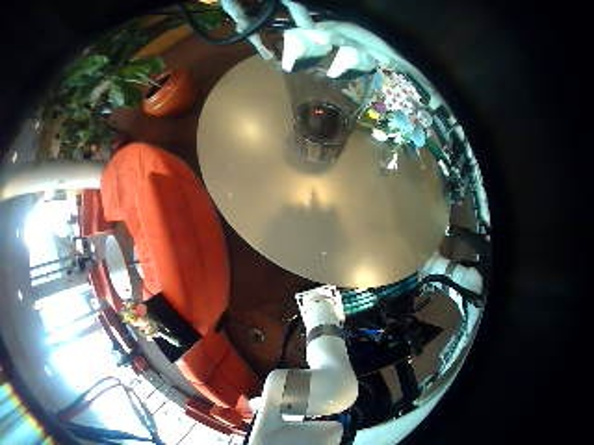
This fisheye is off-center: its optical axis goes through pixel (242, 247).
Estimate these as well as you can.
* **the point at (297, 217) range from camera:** 306 mm
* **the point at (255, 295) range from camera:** 1153 mm
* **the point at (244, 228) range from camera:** 362 mm
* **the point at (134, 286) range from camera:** 1308 mm
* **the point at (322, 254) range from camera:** 298 mm
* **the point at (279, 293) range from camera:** 1070 mm
